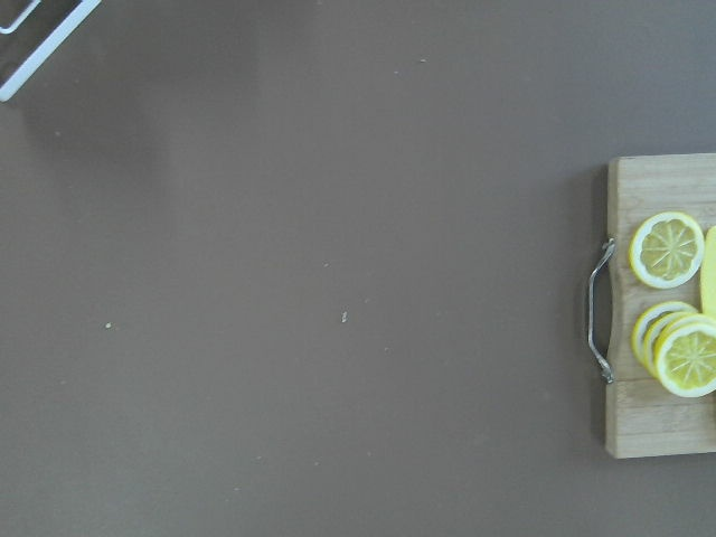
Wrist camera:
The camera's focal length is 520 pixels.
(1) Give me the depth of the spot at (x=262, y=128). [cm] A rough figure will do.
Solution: 40 cm
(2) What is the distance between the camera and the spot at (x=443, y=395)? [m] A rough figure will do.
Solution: 0.43 m
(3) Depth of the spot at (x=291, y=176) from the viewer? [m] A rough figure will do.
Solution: 0.41 m
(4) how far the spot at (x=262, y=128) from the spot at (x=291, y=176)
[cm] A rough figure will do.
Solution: 4 cm
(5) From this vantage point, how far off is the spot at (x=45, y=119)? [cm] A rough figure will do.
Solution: 40 cm
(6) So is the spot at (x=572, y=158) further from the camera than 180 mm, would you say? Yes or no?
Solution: Yes
